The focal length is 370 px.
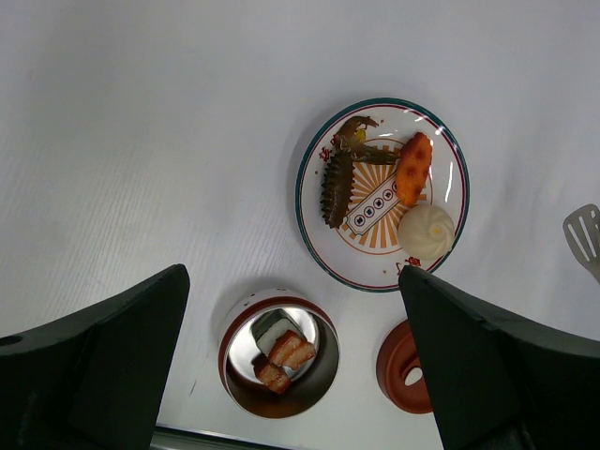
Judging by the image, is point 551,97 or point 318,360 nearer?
point 318,360

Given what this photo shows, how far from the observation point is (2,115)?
0.974ft

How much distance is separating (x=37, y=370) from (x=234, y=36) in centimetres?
34.4

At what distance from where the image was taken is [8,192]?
0.304 metres

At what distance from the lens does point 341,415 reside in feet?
1.366

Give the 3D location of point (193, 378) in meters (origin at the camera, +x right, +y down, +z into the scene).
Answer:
(-0.108, 0.150, 0.364)

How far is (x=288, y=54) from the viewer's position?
1.162 ft

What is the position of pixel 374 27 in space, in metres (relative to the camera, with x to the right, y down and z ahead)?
(0.076, -0.208, 0.375)

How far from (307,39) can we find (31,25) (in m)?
0.236

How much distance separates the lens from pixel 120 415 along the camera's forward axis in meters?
0.093

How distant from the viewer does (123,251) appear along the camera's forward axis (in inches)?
13.12

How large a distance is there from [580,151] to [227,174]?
1.486ft

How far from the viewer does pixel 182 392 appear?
363mm

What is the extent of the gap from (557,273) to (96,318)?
1.822 feet

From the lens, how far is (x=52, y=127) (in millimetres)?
307

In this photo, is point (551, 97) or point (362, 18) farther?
point (551, 97)

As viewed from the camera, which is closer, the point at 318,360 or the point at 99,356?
the point at 99,356
